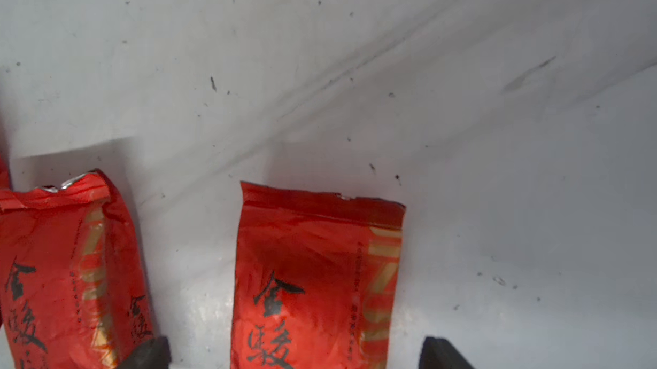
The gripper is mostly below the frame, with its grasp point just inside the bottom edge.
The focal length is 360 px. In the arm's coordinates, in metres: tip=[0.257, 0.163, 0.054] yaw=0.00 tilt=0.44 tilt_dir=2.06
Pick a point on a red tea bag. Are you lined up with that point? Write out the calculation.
Red tea bag: pixel (317, 243)
Where the gripper would land: (308, 326)
Gap right in the image ~ 0.002 m
Gap up in the image ~ 0.024 m
Image right, in the arm's axes = (cos(yaw), sin(yaw)) = (cos(0.00), sin(0.00)) = (1.000, 0.000)
Image up, in the arm's axes = (-sin(yaw), cos(yaw)) = (0.000, 1.000)
Move = gap right * image right + gap up * image up = 0.002 * (1.000, 0.000) + 0.024 * (0.000, 1.000) = (0.002, 0.024) m
New position = tip + move = (0.257, 0.163) + (0.002, 0.024) = (0.259, 0.187) m
Distance to move = sqrt(0.002**2 + 0.024**2) = 0.024 m
Lined up (within 0.02 m)? 0.024 >= 0.02, so no
